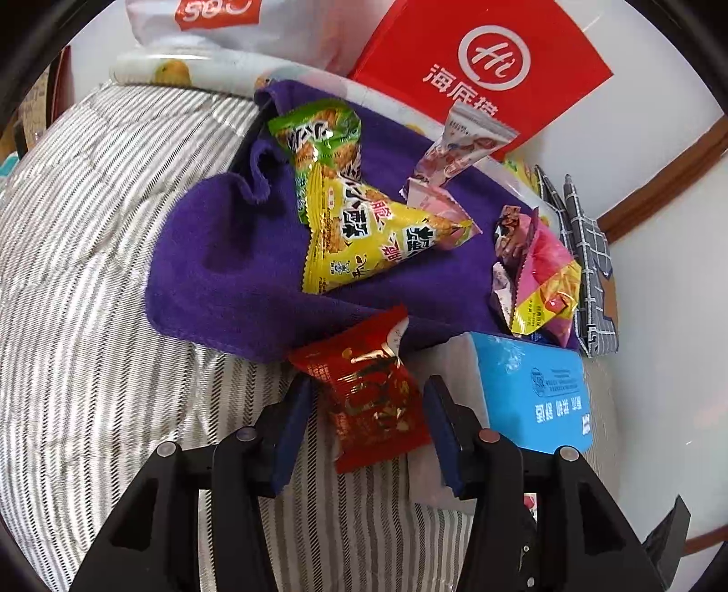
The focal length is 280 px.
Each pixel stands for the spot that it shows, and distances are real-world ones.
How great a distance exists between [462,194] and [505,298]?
139mm

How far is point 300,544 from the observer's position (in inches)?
3.72

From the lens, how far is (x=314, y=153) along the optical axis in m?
0.140

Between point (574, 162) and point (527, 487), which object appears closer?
point (527, 487)

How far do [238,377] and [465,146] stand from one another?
170mm

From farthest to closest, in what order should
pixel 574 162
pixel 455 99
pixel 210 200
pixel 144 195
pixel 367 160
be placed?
pixel 574 162 > pixel 455 99 > pixel 367 160 > pixel 144 195 > pixel 210 200

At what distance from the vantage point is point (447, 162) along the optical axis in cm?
15.3

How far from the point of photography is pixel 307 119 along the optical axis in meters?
0.138

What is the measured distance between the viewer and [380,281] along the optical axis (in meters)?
0.175

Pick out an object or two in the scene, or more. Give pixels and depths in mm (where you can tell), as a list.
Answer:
- green packet (321, 141): 141 mm
- yellow packet (364, 237): 136 mm
- purple towel (227, 269)
- red snack packet (371, 396): 109 mm
- blue tissue pack (532, 391): 122 mm

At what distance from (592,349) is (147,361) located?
472 mm

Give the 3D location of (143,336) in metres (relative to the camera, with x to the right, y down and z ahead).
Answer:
(-0.106, 0.012, 0.099)

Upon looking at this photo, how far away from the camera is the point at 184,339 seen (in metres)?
0.107

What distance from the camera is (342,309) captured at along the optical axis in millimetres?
113

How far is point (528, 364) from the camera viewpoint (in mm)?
131

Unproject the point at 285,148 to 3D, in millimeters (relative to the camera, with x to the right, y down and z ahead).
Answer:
(-58, -111, 163)

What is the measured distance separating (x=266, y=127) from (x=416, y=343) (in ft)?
0.560

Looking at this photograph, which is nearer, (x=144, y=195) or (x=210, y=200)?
(x=210, y=200)
